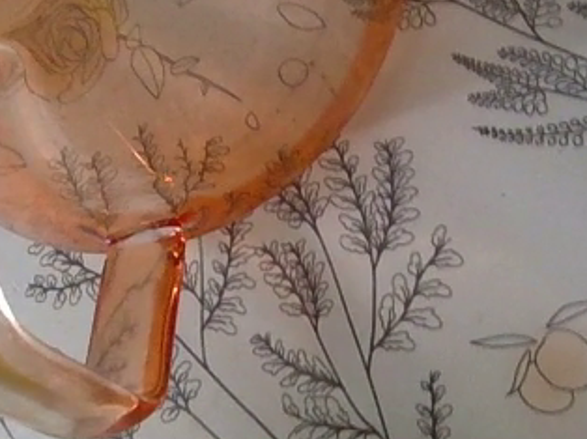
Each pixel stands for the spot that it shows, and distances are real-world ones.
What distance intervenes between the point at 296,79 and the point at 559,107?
4.5 cm

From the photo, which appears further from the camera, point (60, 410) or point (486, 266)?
point (486, 266)

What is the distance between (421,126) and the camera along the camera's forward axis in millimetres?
129

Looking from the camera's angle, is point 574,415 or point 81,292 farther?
point 81,292

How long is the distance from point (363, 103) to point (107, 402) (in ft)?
0.24

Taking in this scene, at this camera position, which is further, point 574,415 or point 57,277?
point 57,277

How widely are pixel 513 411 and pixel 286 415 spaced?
3.7 centimetres

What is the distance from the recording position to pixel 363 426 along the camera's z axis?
0.403 ft

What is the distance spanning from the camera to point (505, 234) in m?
0.12

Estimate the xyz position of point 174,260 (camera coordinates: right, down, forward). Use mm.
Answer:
(-18, 6, 109)

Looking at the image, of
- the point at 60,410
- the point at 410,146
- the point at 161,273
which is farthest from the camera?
the point at 410,146

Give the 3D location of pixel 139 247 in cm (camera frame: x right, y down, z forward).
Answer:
(-2.4, 0.4, 11.1)

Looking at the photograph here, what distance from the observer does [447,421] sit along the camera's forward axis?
11.9 centimetres

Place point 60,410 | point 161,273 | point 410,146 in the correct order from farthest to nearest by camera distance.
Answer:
point 410,146 > point 161,273 > point 60,410

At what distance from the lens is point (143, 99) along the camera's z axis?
0.433ft

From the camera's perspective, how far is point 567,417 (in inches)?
4.50

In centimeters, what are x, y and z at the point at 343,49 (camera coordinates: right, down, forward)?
(0.9, -3.1, 13.2)

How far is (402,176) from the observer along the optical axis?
0.13m

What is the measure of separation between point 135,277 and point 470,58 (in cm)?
6.9

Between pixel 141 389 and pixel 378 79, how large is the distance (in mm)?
72

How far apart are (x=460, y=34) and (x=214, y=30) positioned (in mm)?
44

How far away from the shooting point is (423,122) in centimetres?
12.9

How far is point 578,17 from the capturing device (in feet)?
0.41
